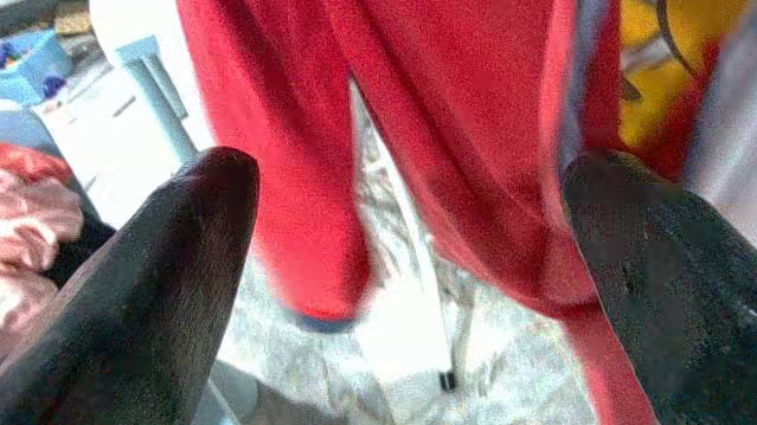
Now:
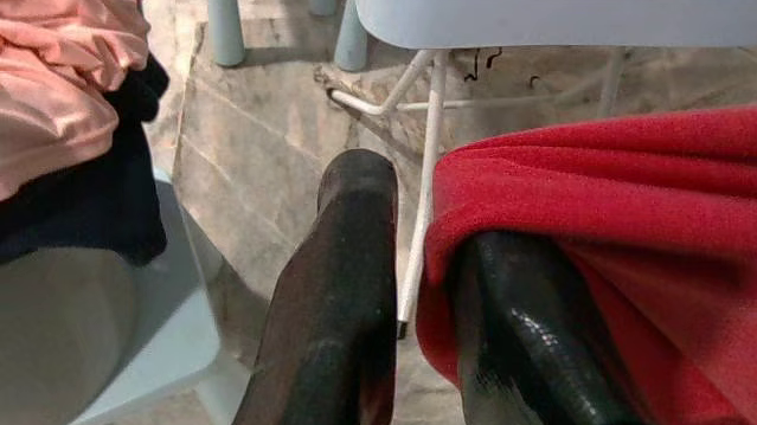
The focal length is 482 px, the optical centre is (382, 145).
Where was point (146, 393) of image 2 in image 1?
out of view
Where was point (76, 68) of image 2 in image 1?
[4, 261]
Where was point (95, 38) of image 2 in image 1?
[17, 229]
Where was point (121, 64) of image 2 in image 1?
[48, 241]
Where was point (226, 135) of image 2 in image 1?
hidden
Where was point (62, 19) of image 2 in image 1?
out of view
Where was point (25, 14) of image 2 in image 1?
out of view
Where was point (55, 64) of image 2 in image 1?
out of view
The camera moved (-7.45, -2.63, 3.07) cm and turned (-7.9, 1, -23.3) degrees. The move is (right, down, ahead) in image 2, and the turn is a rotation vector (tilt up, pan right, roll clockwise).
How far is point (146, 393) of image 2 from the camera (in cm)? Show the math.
Same point in image 1: out of view, so can't triangulate
Depth ≈ 46.3 cm
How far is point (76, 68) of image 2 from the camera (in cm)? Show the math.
Same point in image 1: (4, 261)
Lens distortion: small
With the camera's turn undone = (4, 261) rotated by (7.9, -1, 23.3) degrees = (-11, 34)
Parallax in x = -11 - 76 = -87 px
Pixels from centre = -11 - 382 = -393 px
Depth = (focal length * move right - pixels from centre * move ahead) / parallax = (482 * (-7.45) - (-393) * 3.07) / (-87) = (-3590.9 - (-1206.51)) / (-87) = -2384.39 / (-87) = 27.4 cm
